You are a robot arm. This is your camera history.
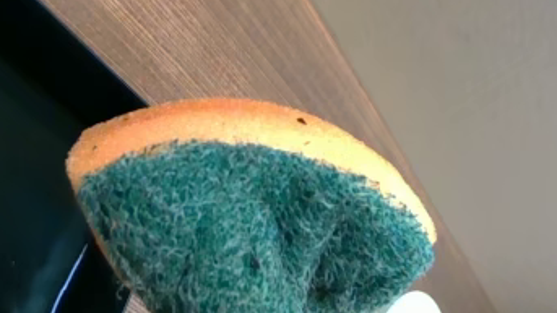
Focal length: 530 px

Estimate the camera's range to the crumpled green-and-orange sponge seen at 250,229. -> around 7.2 centimetres
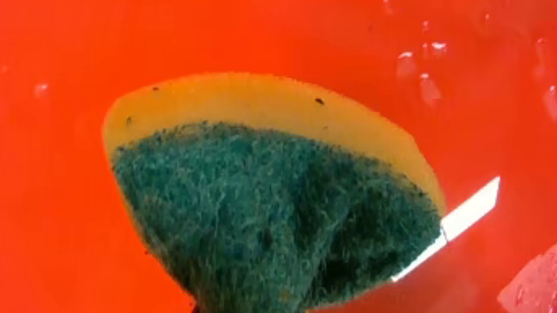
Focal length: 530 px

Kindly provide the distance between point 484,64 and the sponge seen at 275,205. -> around 17.5 centimetres
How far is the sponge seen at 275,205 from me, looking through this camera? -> around 6.8 centimetres
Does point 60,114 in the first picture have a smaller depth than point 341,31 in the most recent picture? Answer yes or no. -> no
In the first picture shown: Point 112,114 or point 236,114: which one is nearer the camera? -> point 236,114
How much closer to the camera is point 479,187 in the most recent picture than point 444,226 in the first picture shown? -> 47.8 centimetres
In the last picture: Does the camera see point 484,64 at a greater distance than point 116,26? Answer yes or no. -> yes
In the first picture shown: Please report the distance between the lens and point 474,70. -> around 49.0 centimetres
